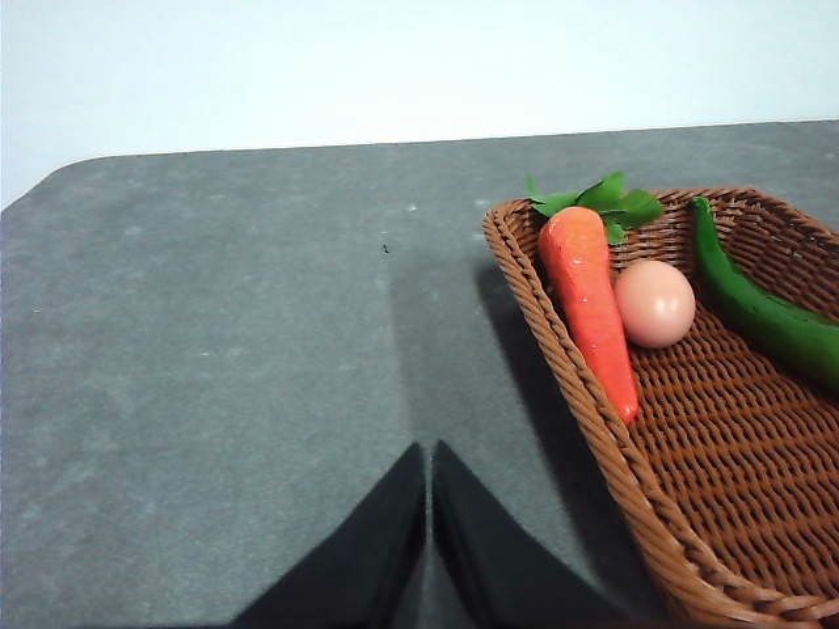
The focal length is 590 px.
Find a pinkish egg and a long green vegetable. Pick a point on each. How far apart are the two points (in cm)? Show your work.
Pinkish egg: at (654, 303), depth ≈ 31.7 cm
Long green vegetable: at (767, 315), depth ≈ 32.1 cm
Difference in the image plane ≈ 6.2 cm
Depth difference = 32.1 - 31.7 = 0.4 cm
Total distance = √(difference in the image plane² + depth difference²) = √(6.2² + 0.4²) = 6.2 cm
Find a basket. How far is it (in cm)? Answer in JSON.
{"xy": [708, 446], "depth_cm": 27.5}
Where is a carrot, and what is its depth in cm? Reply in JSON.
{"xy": [590, 295], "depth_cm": 31.8}
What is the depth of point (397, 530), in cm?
8.6
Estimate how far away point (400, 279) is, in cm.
43.9
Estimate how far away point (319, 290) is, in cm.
42.8
